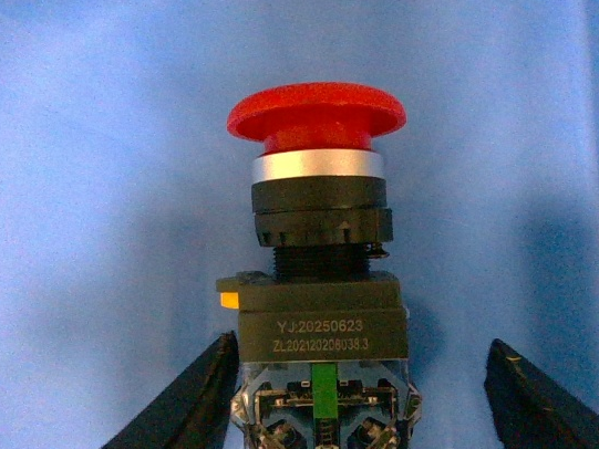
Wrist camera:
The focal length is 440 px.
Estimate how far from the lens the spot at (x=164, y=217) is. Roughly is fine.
Maybe 12 cm.
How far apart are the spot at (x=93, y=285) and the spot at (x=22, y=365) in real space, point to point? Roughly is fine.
Roughly 3 cm.
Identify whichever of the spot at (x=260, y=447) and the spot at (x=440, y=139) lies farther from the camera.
The spot at (x=440, y=139) is farther.
